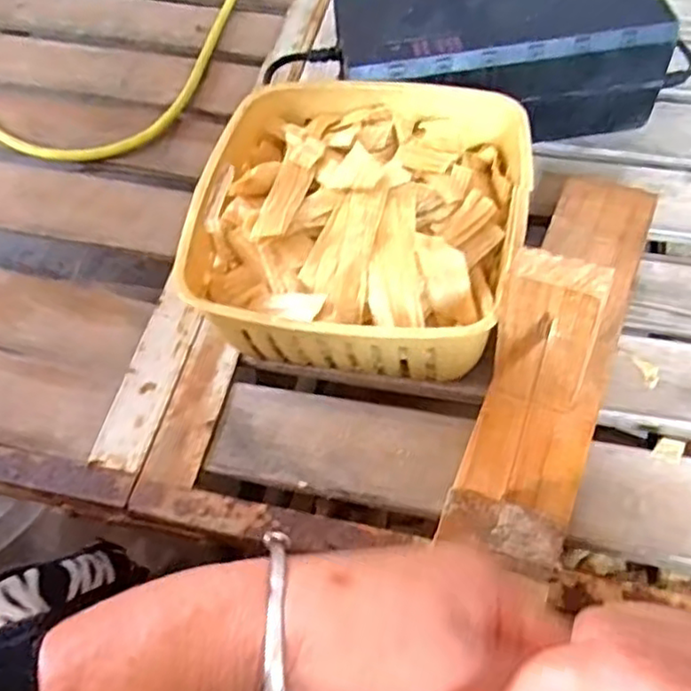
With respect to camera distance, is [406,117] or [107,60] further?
[107,60]

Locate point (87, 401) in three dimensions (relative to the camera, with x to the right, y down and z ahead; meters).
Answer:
(-0.160, 0.034, 0.419)

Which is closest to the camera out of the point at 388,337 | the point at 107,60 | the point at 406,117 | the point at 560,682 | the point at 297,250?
the point at 560,682

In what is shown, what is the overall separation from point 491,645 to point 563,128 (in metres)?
0.382

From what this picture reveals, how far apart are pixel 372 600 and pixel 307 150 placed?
28.3cm

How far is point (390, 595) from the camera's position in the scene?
0.205 meters

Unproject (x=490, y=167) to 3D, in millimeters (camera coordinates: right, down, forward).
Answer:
(90, -110, 418)

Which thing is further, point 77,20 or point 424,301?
point 77,20

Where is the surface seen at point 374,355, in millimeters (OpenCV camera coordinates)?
(15, 5, 361)

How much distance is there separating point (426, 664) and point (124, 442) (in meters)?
0.262

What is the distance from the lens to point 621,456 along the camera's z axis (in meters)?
0.374

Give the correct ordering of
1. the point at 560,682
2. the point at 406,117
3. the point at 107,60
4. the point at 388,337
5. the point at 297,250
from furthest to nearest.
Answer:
the point at 107,60
the point at 406,117
the point at 297,250
the point at 388,337
the point at 560,682

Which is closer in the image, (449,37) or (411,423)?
(411,423)

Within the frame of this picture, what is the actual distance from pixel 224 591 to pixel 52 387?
264 millimetres

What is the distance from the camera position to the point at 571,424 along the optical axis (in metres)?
0.357

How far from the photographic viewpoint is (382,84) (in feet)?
1.433

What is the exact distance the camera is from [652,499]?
1.177 ft

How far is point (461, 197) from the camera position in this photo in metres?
0.397

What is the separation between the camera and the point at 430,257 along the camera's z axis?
365mm

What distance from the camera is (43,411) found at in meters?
0.417

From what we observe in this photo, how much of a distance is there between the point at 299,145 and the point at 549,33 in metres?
0.176

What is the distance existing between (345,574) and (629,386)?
0.804 feet

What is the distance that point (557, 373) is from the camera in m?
0.334
